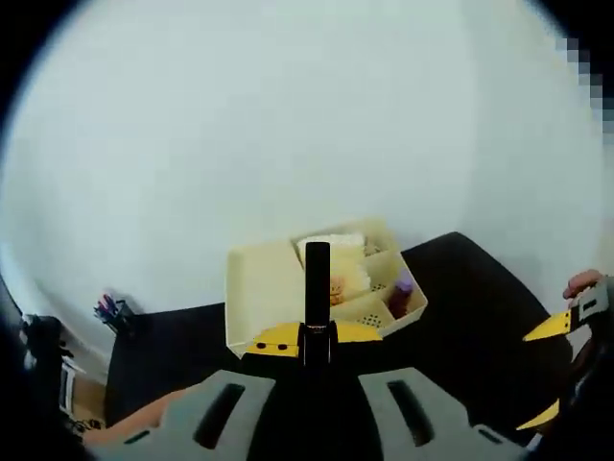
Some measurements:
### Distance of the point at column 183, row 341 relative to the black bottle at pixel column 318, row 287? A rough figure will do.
44 cm

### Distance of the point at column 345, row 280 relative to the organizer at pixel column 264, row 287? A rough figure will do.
16 cm

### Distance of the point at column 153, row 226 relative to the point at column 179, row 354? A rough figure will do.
29 cm

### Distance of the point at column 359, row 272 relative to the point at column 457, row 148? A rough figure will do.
46 cm

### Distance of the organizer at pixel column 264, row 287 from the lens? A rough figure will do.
31 cm

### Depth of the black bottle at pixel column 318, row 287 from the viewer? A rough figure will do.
11 cm

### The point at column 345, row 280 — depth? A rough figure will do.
38 cm

